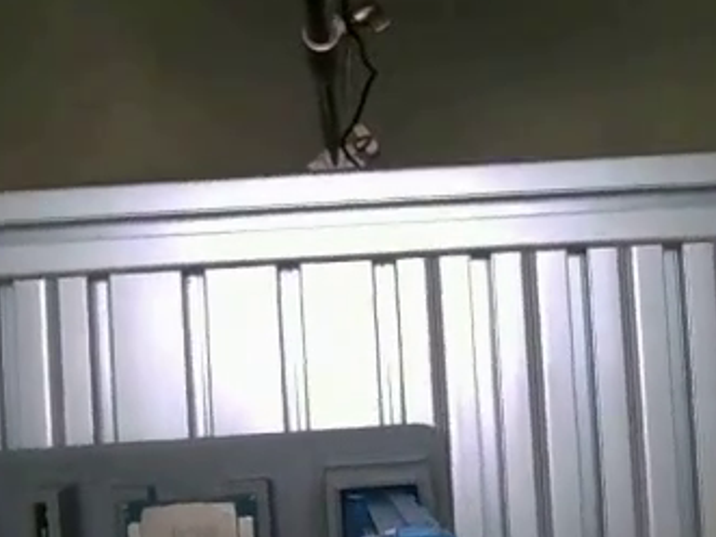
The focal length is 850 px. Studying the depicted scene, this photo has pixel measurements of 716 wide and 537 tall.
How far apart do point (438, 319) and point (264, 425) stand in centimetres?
8.3

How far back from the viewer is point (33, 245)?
353mm

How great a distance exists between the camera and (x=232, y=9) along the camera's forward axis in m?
1.25

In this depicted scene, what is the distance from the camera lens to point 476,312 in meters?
0.35

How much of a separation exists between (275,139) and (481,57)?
0.31m

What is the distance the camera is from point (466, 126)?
3.975 ft

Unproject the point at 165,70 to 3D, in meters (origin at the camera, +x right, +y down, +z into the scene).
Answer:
(-0.271, -0.276, 1.236)

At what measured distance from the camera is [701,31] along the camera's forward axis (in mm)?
1249

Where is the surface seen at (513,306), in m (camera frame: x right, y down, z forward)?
(0.064, 0.016, 0.352)

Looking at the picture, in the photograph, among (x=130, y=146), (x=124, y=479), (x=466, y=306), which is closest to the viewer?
(x=124, y=479)

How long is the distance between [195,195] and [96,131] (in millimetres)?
927

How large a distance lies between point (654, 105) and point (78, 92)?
806 mm

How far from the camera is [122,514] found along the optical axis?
0.32m

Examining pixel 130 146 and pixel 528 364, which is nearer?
pixel 528 364

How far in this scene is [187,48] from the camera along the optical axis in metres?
1.24

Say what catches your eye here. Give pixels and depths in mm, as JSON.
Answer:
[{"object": "floor", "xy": [632, 40], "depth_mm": 1242}, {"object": "grey holder", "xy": [89, 486], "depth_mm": 329}]

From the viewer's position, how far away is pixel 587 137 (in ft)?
3.98

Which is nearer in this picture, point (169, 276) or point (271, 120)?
point (169, 276)
